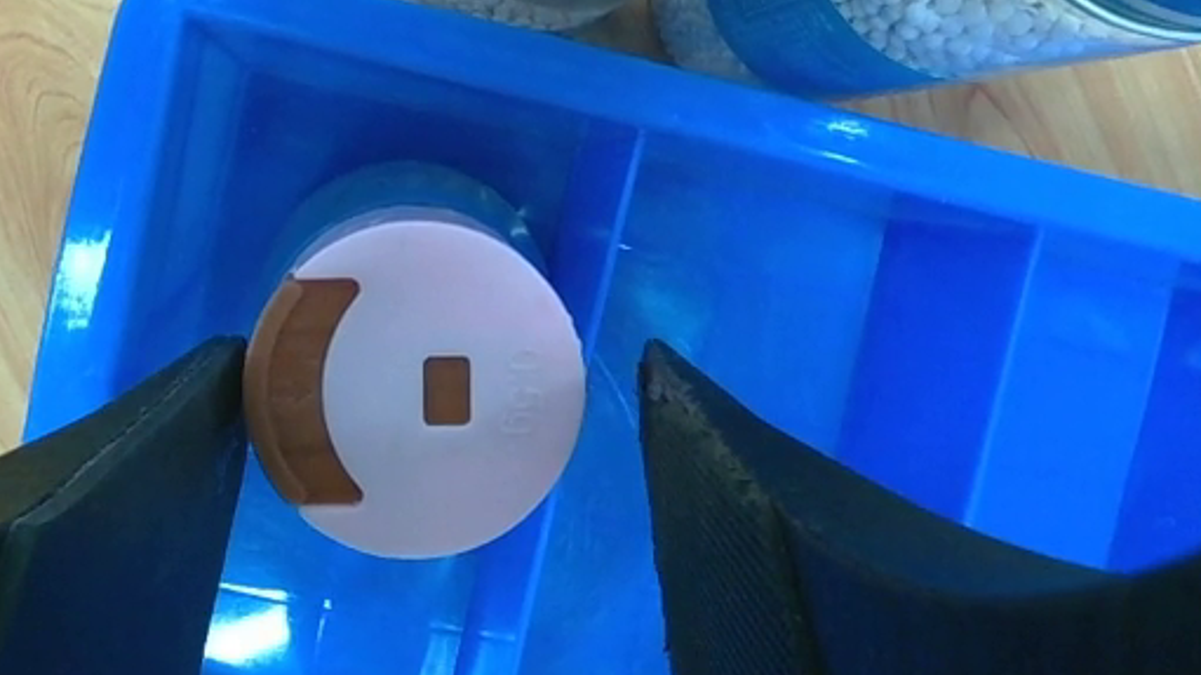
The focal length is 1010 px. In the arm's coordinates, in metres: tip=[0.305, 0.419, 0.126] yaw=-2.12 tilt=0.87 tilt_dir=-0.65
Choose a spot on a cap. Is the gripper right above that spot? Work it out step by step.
Cap: pixel (412, 375)
Where the gripper would land: (435, 361)
Gap right in the image ≈ -0.004 m
Gap up in the image ≈ 0.000 m
Image right, in the arm's axes = (cos(yaw), sin(yaw)) = (cos(-2.12), sin(-2.12)) = (-0.522, -0.853)
Image up, in the arm's axes = (-sin(yaw), cos(yaw)) = (0.853, -0.522)
Move = gap right × image right + gap up × image up = -0.004 × (-0.522, -0.853) + 0.000 × (0.853, -0.522) = (0.002, 0.003) m
New position = tip + move = (0.305, 0.419) + (0.002, 0.003) = (0.307, 0.422) m
Distance to move = √(0.002² + 0.003²) = 0.004 m
Lined up (within 0.02 m)? 0.004 < 0.02, so yes
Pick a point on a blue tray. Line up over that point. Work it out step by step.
Blue tray: pixel (1089, 353)
Where the gripper would land: (435, 361)
Gap right in the image ≈ 0.178 m
Gap up in the image ≈ -0.013 m
Image right, in the arm's axes = (cos(yaw), sin(yaw)) = (cos(-2.12), sin(-2.12)) = (-0.522, -0.853)
Image up, in the arm's axes = (-sin(yaw), cos(yaw)) = (0.853, -0.522)
Move = gap right × image right + gap up × image up = 0.178 × (-0.522, -0.853) + (-0.013) × (0.853, -0.522) = (-0.104, -0.145) m
New position = tip + move = (0.305, 0.419) + (-0.104, -0.145) = (0.201, 0.274) m
Distance to move = √((-0.104)² + (-0.145)²) = 0.178 m
Lined up before the move (within 0.02 m)? 0.178 ≥ 0.02, so no
